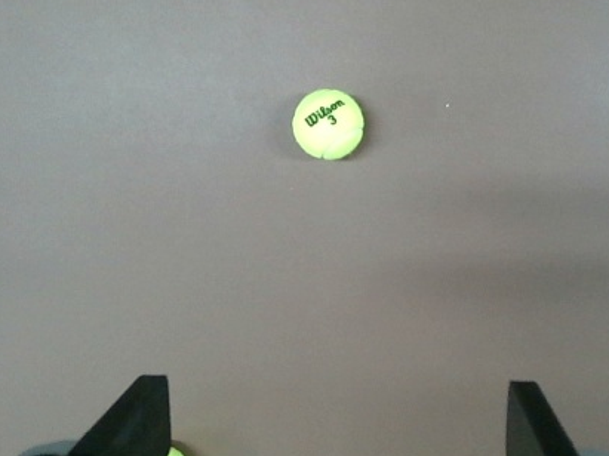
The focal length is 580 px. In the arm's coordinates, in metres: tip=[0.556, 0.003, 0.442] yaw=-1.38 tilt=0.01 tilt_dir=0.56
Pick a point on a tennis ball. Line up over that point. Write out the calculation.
Tennis ball: pixel (329, 119)
Going straight down, the gripper lands at: (368, 223)
Error right in the picture ≈ -0.033 m
Error up in the picture ≈ 0.107 m
Picture right, in the arm's axes = (cos(yaw), sin(yaw)) = (cos(-1.38), sin(-1.38)) = (0.190, -0.982)
Picture up, in the arm's axes = (-sin(yaw), cos(yaw)) = (0.982, 0.190)
Move = error right * picture right + error up * picture up = -0.033 * (0.190, -0.982) + 0.107 * (0.982, 0.190) = (0.099, 0.053) m
New position = tip + move = (0.556, 0.003) + (0.099, 0.053) = (0.655, 0.056) m
Distance to move = sqrt(0.099^2 + 0.053^2) = 0.112 m
Already lined up (within 0.02 m)? 0.112 >= 0.02, so no
